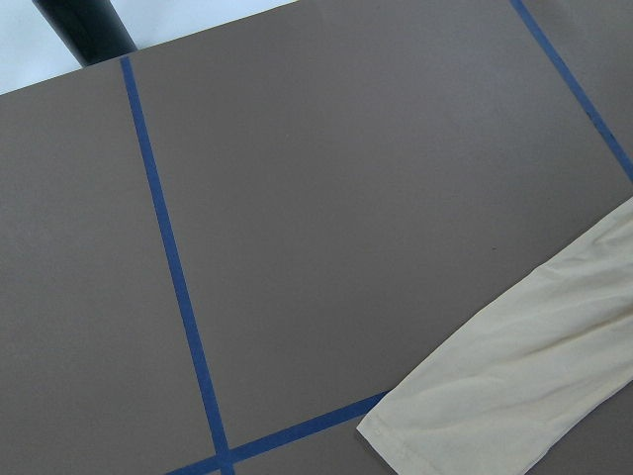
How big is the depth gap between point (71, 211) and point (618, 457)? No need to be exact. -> Approximately 4 in
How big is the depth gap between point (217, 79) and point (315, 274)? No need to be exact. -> Approximately 3 in
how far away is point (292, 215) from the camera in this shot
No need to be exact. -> Approximately 16 in
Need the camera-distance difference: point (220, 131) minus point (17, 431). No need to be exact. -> Approximately 3 in
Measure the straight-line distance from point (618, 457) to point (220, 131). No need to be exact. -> Approximately 16 in
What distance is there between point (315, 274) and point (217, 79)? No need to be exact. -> Approximately 9 in
